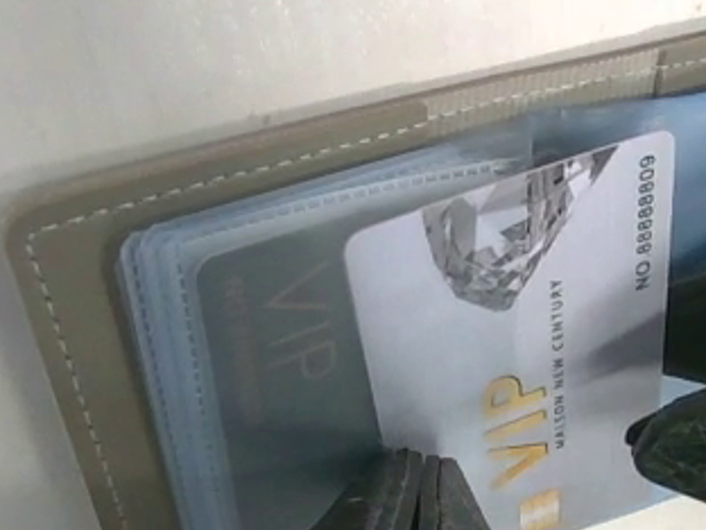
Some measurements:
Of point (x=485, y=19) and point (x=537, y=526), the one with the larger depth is point (x=537, y=526).
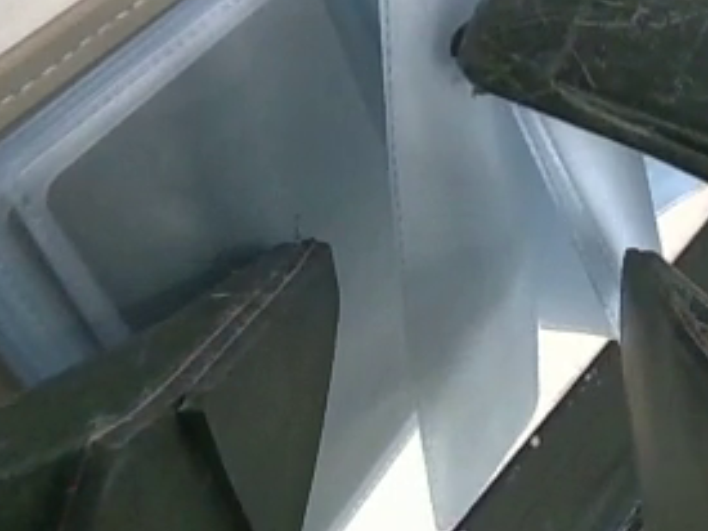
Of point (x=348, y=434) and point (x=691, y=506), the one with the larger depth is point (x=348, y=434).
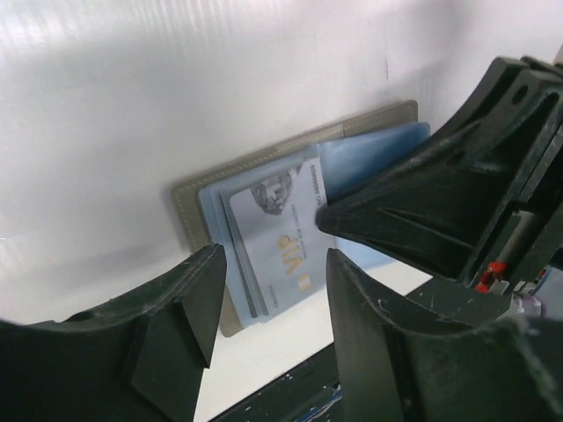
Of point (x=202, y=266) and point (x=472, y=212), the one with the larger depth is point (x=472, y=212).
